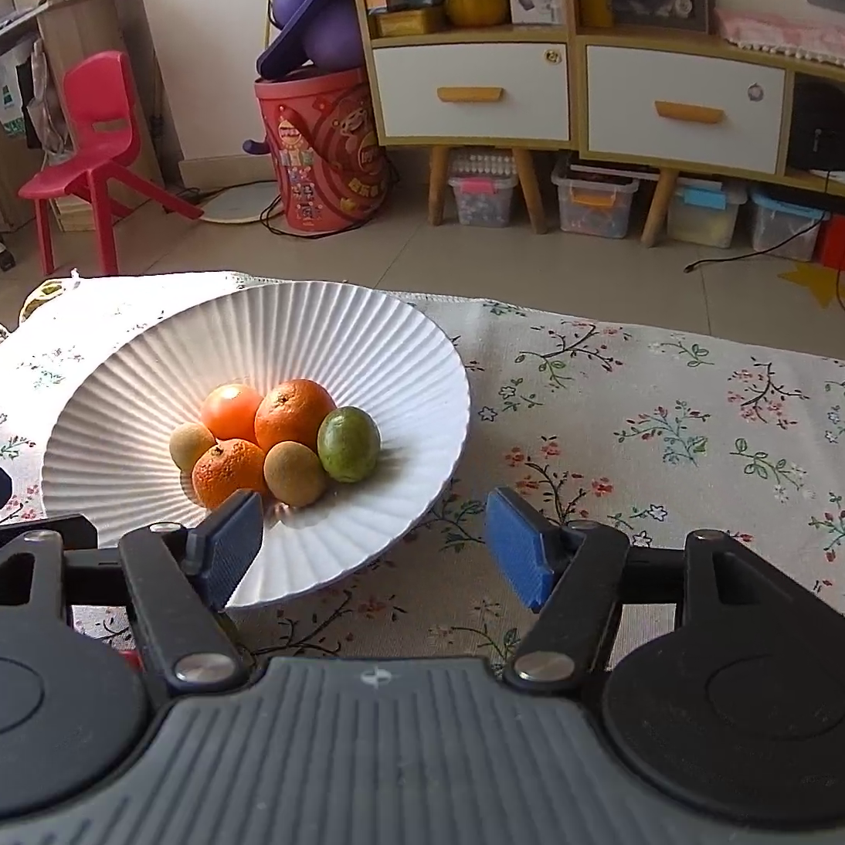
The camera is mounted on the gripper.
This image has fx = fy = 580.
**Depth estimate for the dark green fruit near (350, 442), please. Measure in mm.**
236 mm

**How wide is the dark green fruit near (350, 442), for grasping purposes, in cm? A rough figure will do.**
3 cm

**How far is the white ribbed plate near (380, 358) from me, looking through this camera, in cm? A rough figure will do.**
30 cm

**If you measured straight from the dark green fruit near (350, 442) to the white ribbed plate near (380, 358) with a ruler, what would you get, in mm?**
73 mm

